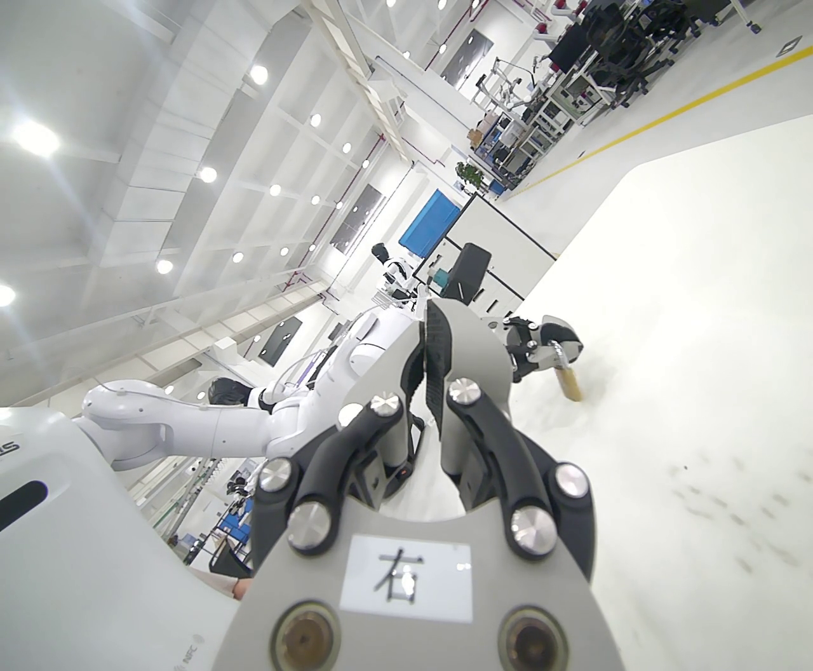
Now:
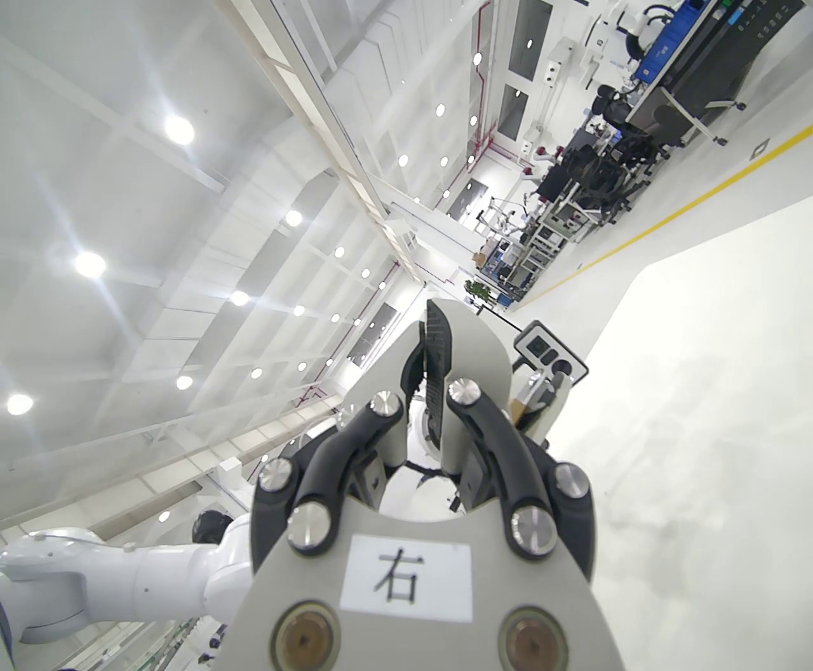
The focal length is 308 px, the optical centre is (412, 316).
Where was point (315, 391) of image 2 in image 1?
[300, 276]
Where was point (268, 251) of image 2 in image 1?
[235, 117]
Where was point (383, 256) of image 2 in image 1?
[366, 127]
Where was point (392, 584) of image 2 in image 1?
on the gripper
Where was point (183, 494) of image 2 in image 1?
[184, 370]
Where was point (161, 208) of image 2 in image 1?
[107, 64]
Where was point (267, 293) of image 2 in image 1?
[238, 169]
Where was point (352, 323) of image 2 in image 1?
[333, 206]
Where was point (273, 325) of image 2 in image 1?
[249, 206]
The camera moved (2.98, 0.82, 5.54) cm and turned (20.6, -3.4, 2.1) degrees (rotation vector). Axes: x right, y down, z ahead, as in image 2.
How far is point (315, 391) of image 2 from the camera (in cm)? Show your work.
Same point in image 1: (300, 276)
Lens distortion: small
With the camera's turn undone = (300, 276) rotated by (-20.6, 3.4, -2.1) degrees = (319, 392)
Shift in x = 319 - 315 = 4 px, too small to triangulate
Estimated depth ≈ 574.6 cm
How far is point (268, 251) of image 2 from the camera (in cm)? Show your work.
Same point in image 1: (235, 117)
Lens distortion: too large to triangulate
Estimated depth ≈ 349.1 cm
